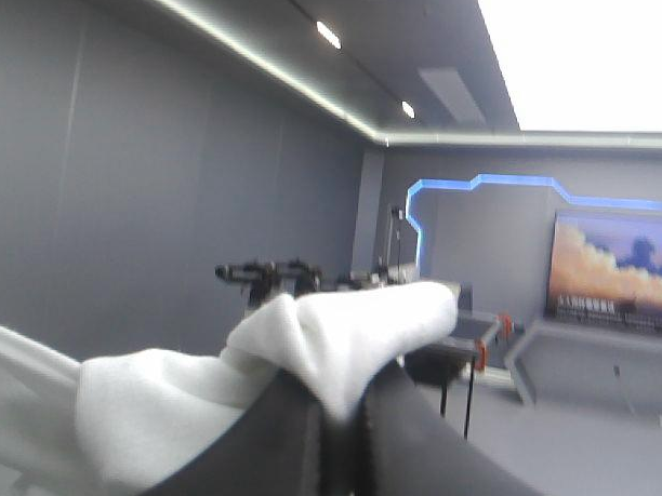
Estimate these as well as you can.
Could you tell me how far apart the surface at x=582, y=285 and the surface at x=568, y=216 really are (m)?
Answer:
0.53
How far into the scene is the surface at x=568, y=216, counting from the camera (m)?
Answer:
4.03
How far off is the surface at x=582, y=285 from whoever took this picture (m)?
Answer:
3.91
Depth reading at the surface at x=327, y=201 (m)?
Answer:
4.65
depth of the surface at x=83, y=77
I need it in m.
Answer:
2.55
